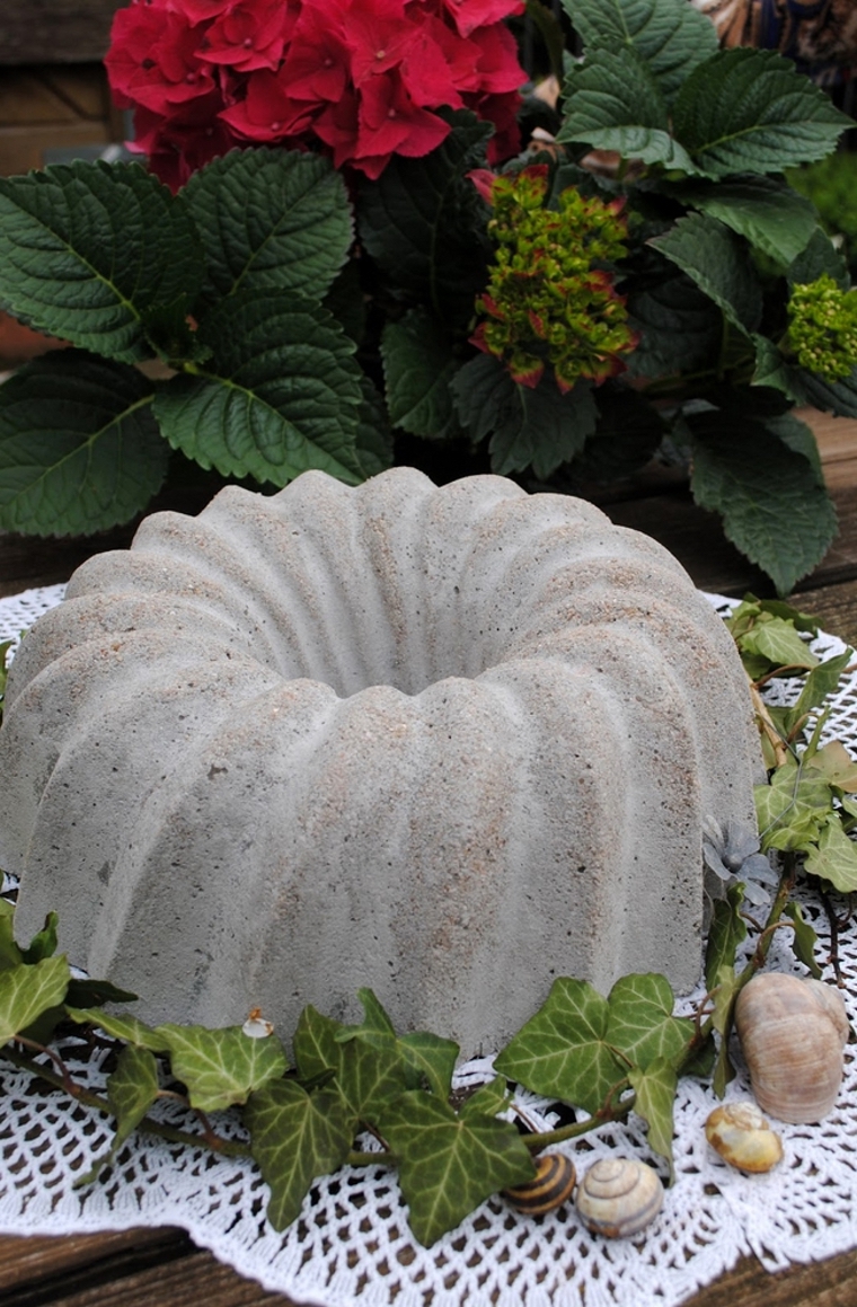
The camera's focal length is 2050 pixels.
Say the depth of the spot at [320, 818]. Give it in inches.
21.7 in
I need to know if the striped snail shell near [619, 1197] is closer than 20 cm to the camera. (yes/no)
no
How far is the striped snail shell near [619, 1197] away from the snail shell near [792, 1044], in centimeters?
6.3 cm
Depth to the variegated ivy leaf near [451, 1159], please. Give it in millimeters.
502 mm
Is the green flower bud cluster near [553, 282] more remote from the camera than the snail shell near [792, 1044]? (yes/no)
yes
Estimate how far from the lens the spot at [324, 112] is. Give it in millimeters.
843 mm
